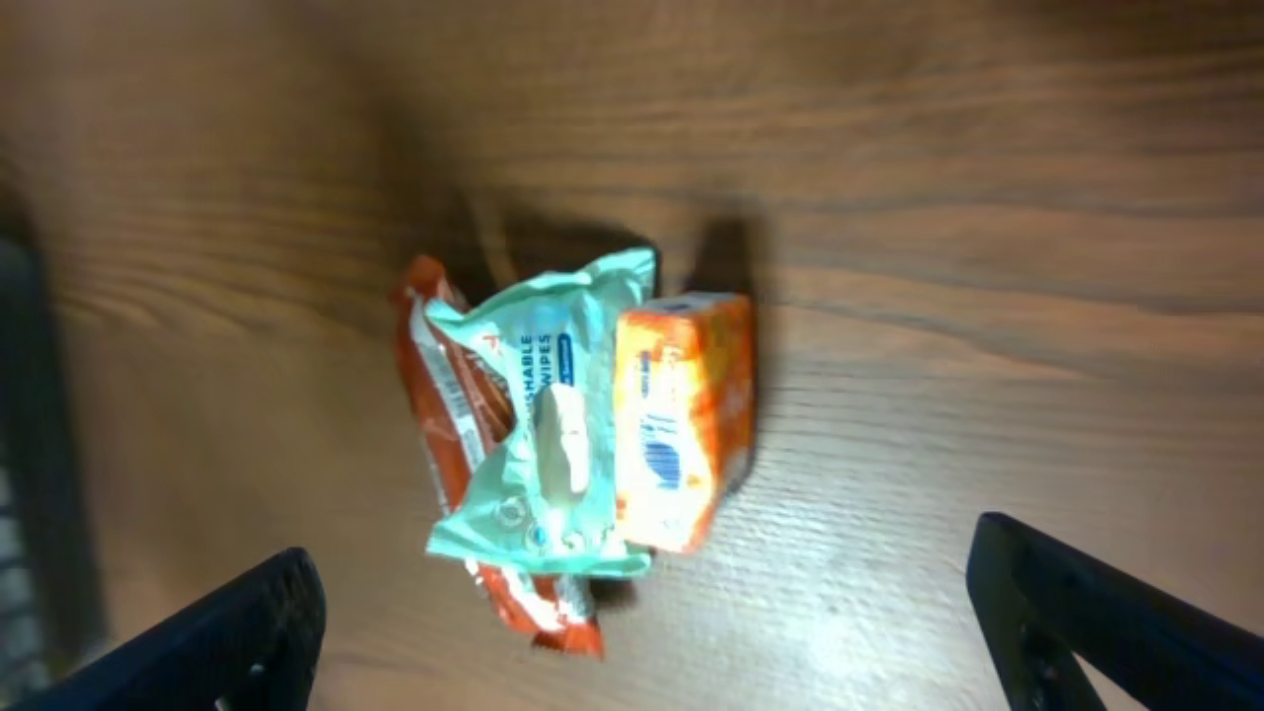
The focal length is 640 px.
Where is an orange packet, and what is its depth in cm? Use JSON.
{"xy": [459, 394], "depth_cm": 25.7}
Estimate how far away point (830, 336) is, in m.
0.21
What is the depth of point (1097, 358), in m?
0.18
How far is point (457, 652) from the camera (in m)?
0.32
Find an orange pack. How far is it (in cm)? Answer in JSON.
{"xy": [682, 336], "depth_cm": 18.2}
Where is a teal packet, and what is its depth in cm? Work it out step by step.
Location: (528, 524)
Endpoints: (534, 574), (540, 276)
Span in the image = sqrt((540 - 534)**2 + (574 - 276)**2) = 298 px
Physical span ~ 10.9 cm
Depth = focal length * physical span / span in the image = 640 * 10.9 / 298 = 23.4 cm
